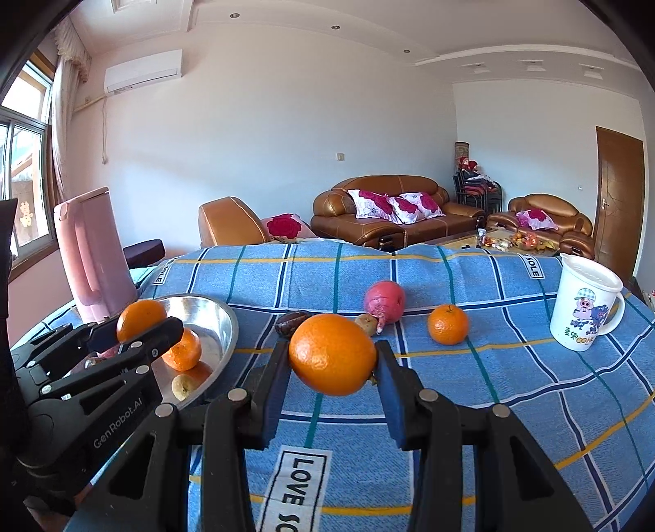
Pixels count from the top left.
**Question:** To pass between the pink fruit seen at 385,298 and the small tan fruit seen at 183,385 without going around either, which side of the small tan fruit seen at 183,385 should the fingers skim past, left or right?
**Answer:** Right

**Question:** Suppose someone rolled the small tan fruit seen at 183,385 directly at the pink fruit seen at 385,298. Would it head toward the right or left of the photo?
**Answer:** Right

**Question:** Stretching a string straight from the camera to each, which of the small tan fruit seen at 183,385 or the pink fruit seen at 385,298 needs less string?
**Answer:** The small tan fruit

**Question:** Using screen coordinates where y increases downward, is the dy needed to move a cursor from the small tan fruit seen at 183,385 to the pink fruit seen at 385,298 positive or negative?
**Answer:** Negative

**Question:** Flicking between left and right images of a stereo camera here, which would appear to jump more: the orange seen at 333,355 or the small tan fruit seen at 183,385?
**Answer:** The orange

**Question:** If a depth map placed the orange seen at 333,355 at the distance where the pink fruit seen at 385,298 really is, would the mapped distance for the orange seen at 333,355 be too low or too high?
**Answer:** Too high

